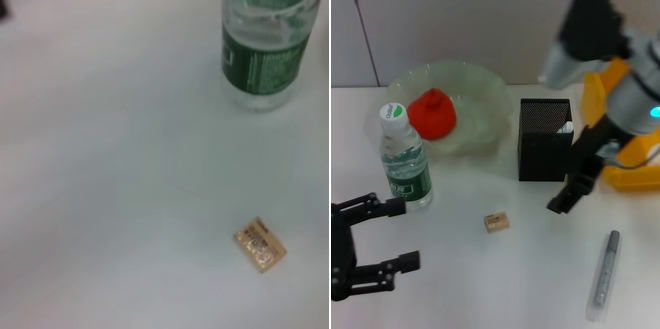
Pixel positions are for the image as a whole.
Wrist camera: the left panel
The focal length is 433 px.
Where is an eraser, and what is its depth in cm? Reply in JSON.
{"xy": [259, 244], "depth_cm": 29.3}
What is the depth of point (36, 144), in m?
0.34
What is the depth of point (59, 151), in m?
0.33
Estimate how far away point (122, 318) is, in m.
0.29
